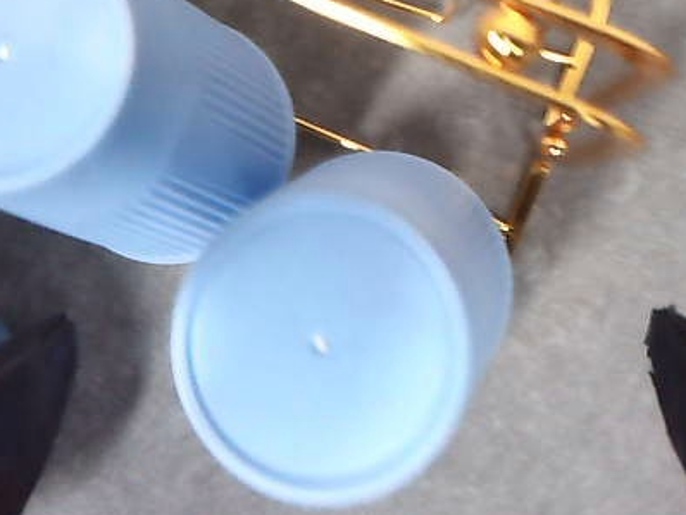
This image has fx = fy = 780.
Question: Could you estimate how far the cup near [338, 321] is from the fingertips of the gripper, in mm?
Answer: Approximately 20 mm

